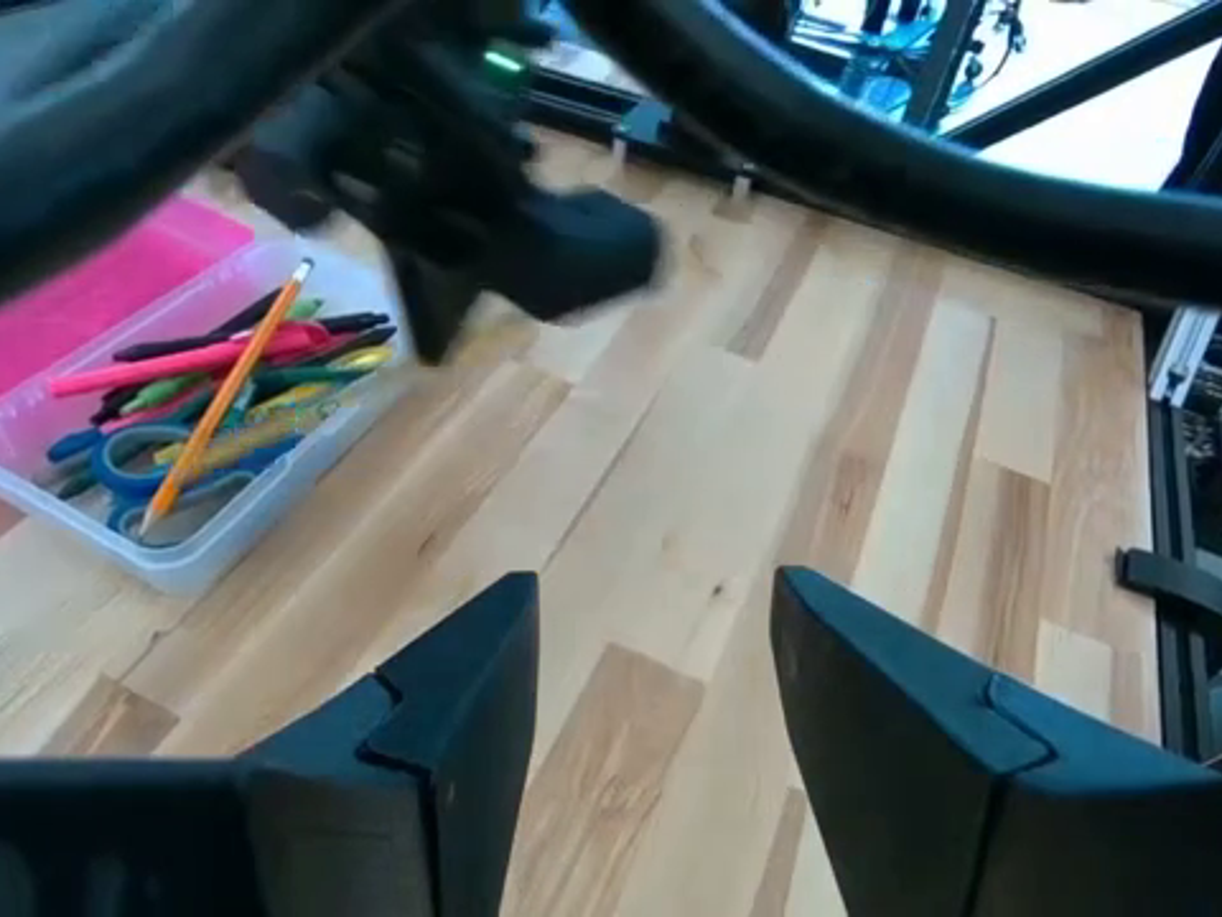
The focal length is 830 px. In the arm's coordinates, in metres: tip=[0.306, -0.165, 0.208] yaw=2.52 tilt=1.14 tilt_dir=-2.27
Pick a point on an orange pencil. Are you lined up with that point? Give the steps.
Orange pencil: pixel (235, 385)
Spot straight below the gripper: below the image
Error right in the image ≈ -0.153 m
Error up in the image ≈ 0.246 m
Image right, in the arm's axes = (cos(yaw), sin(yaw)) = (cos(2.52), sin(2.52)) = (-0.813, 0.582)
Image up, in the arm's axes = (-sin(yaw), cos(yaw)) = (-0.582, -0.813)
Move = error right * image right + error up * image up = -0.153 * (-0.813, 0.582) + 0.246 * (-0.582, -0.813) = (-0.019, -0.289) m
Goal = tip + move = (0.306, -0.165) + (-0.019, -0.289) = (0.287, -0.454) m
Length of the move = sqrt((-0.019)^2 + (-0.289)^2) = 0.290 m
Lined up (within 0.02 m)? 0.290 >= 0.02, so no
